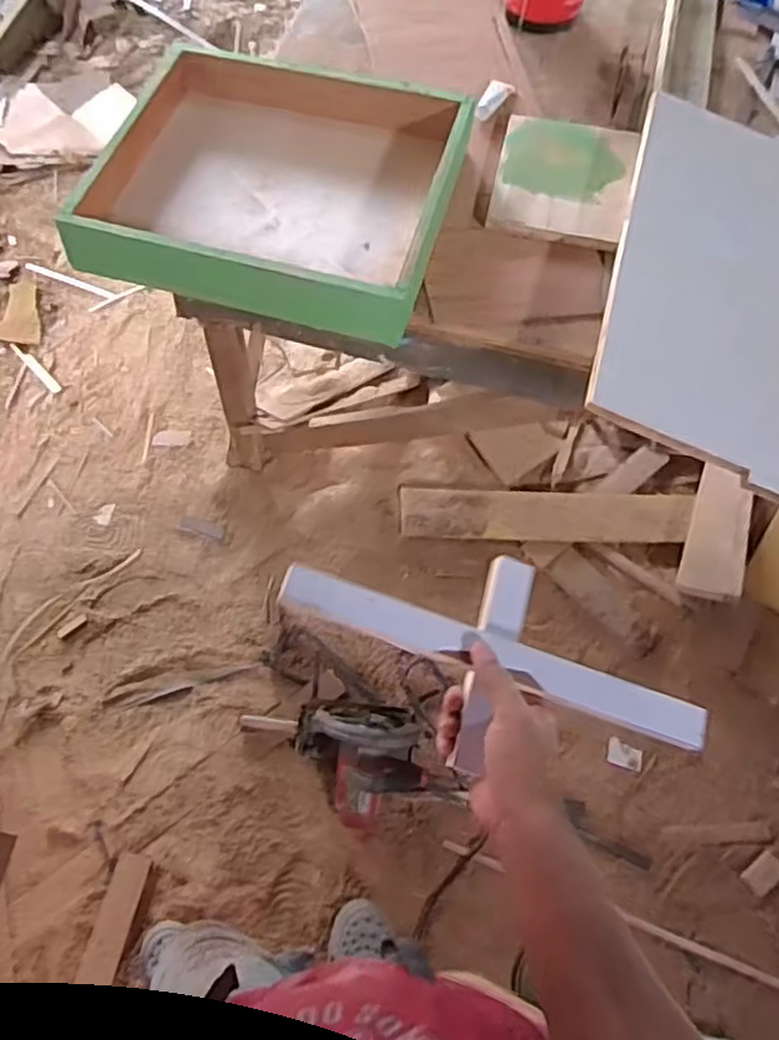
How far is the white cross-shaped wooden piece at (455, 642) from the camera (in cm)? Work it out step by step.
Edge pixels: (285, 575), (703, 745)
Real size ≈ 38.4 cm
Size in pixels = sqrt((703 - 285)^2 + (745 - 575)^2) = 451 px
Focal length ≈ 700 px
Distance = focal length * real size / size in pixels = 700 * 38.4 / 451 = 59.6 cm
